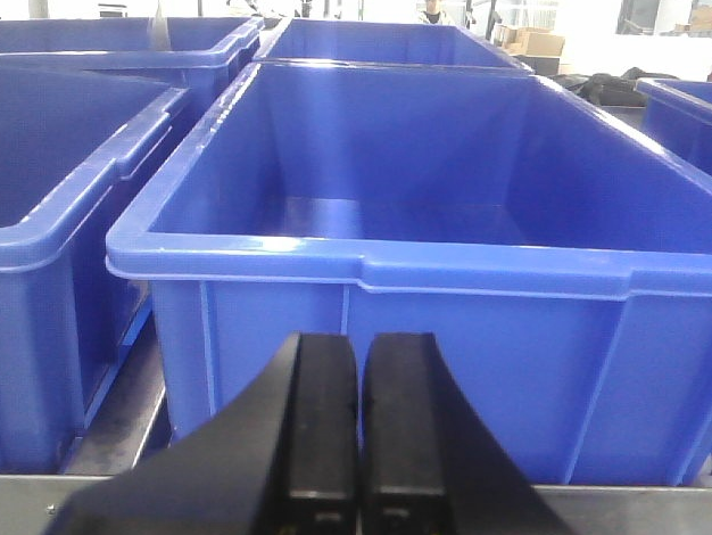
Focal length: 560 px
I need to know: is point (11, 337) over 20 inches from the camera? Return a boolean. false
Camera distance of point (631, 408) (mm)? Seen from the camera, point (631, 408) lies at a depth of 310 millimetres.
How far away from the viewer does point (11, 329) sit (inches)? The distance between the lens and point (11, 329) is 10.8 inches.
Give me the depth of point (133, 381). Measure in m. In camera coordinates, point (133, 381) has a depth of 0.384 metres.
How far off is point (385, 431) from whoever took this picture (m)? The camera is separated from point (385, 431) by 0.086 metres.
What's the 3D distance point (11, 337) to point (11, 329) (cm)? Straight-line distance, point (11, 337) to point (11, 329): 0.5 centimetres.
